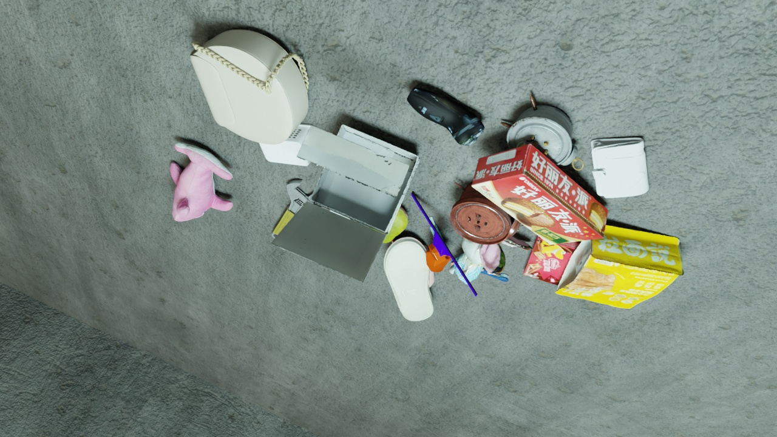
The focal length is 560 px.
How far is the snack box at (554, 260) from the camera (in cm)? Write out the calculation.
Edges: (569, 242), (553, 284)
Physical span ≈ 9.2 cm
Span in pixels = √((569 − 553)² + (284 − 242)²) = 45 px
Depth = focal length × physical span ÷ span in pixels = 560 × 9.2 ÷ 45 = 114.5 cm
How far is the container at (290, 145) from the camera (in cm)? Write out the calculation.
Edges: (266, 159), (311, 125)
Physical span ≈ 11.7 cm
Span in pixels = √((311 − 266)² + (159 − 125)²) = 56 px
Depth = focal length × physical span ÷ span in pixels = 560 × 11.7 ÷ 56 = 117.0 cm
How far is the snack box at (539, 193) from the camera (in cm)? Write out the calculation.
Edges: (488, 156), (600, 238)
Physical span ≈ 24.1 cm
Span in pixels = √((600 − 488)² + (238 − 156)²) = 139 px
Depth = focal length × physical span ÷ span in pixels = 560 × 24.1 ÷ 139 = 97.1 cm
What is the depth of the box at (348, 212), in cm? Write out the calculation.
Edges: (261, 147), (401, 204)
Physical span ≈ 27.1 cm
Span in pixels = √((401 − 261)² + (204 − 147)²) = 151 px
Depth = focal length × physical span ÷ span in pixels = 560 × 27.1 ÷ 151 = 100.5 cm
